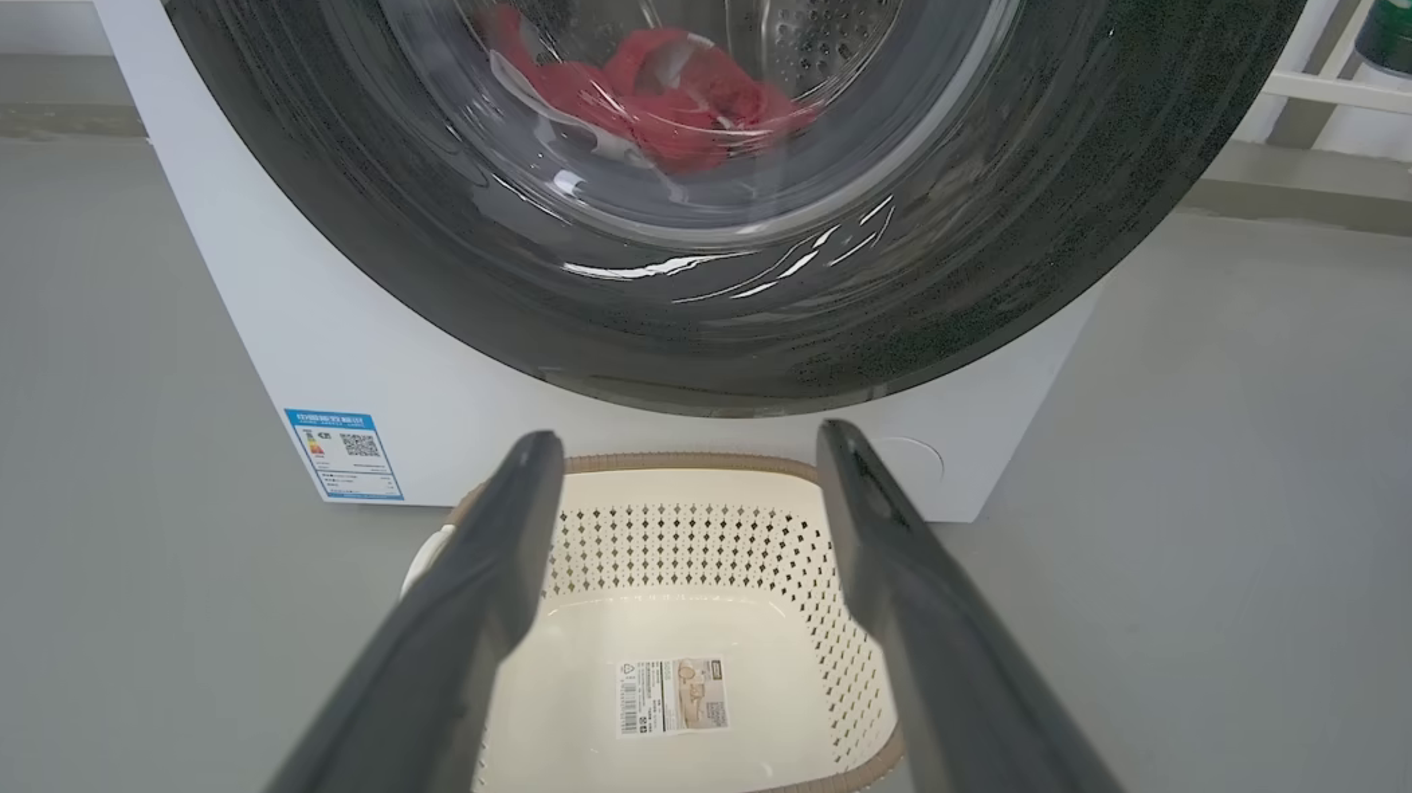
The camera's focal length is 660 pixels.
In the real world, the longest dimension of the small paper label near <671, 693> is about 8 cm.
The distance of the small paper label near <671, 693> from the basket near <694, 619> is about 6 cm.
